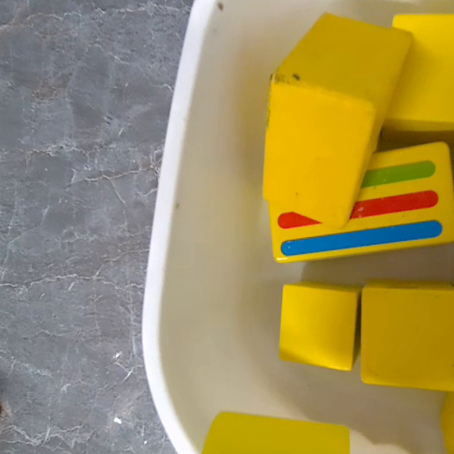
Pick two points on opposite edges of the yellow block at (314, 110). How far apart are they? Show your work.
True size: about 3.0 cm
Endpoints: (270, 95), (378, 132)
Apparent size = sqrt((378 - 270)^2 + (132 - 95)^2) = 114 px
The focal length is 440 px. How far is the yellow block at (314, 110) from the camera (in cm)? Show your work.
Distance from the camera = focal length * true size / apparent size = 440 * 3.0 / 114 = 11.6 cm
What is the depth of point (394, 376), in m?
0.133
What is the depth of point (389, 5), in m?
0.147
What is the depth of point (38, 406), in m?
0.214
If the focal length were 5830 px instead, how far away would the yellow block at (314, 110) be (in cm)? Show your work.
Distance from the camera = focal length * true size / apparent size = 5830 * 3.0 / 114 = 153.4 cm
